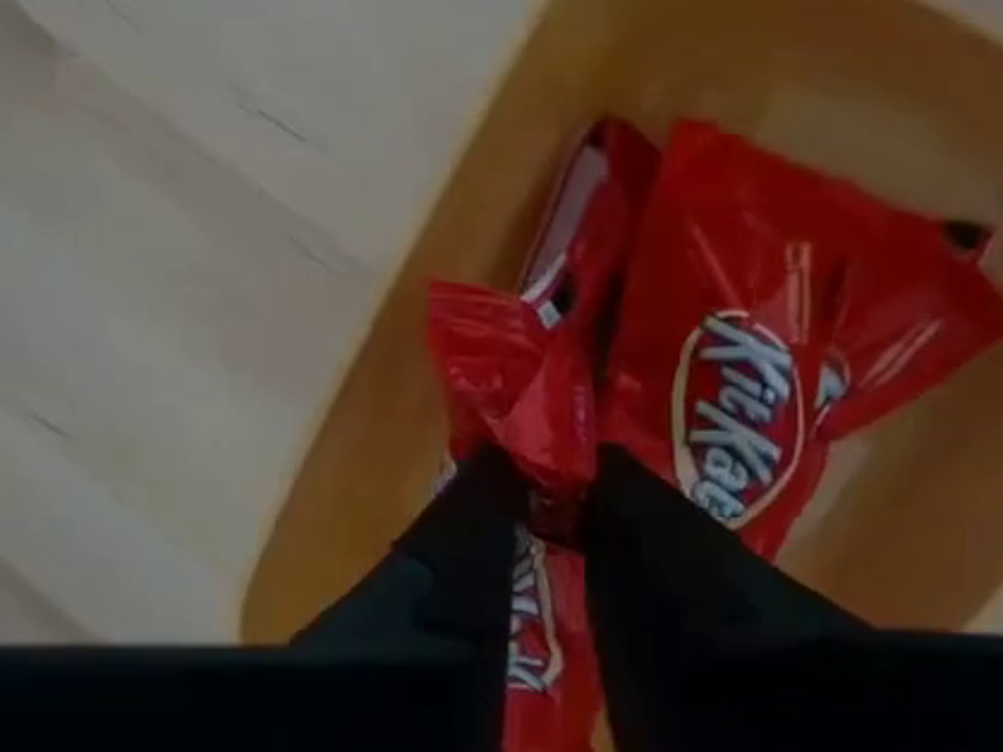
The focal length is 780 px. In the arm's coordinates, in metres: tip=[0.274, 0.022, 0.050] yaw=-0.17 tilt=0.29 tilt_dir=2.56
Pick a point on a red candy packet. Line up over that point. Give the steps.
Red candy packet: pixel (508, 367)
Spot straight below the gripper: (582, 370)
Gap right in the picture ≈ -0.005 m
Gap up in the picture ≈ 0.015 m
Picture right, in the arm's axes = (cos(yaw), sin(yaw)) = (cos(-0.17), sin(-0.17)) = (0.986, -0.169)
Picture up, in the arm's axes = (-sin(yaw), cos(yaw)) = (0.169, 0.986)
Move = gap right * picture right + gap up * picture up = -0.005 * (0.986, -0.169) + 0.015 * (0.169, 0.986) = (-0.002, 0.016) m
Target = tip + move = (0.274, 0.022) + (-0.002, 0.016) = (0.272, 0.038) m
Length of the move = sqrt((-0.002)^2 + 0.016^2) = 0.016 m
Lined up already (within 0.02 m)? 0.016 < 0.02, so yes
